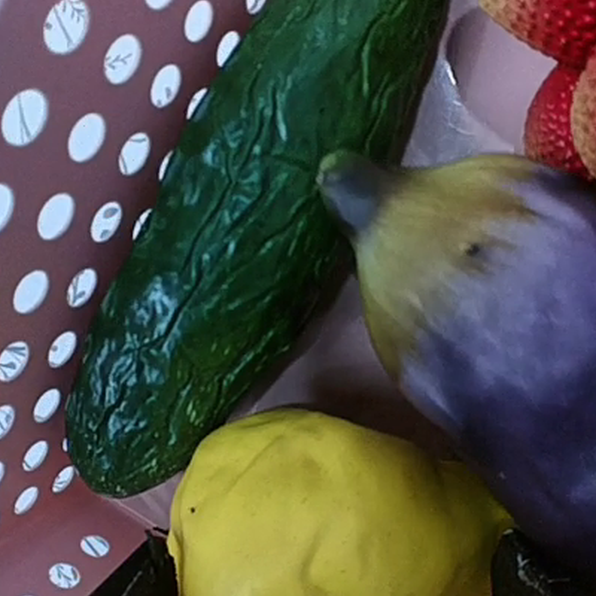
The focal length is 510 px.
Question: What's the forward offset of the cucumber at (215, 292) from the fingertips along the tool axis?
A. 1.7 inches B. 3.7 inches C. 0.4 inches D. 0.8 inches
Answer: D

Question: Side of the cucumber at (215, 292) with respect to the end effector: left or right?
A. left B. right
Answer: A

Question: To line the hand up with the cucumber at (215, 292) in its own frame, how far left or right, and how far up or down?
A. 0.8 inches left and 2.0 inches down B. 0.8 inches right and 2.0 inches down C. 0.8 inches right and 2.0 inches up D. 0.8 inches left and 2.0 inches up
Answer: D

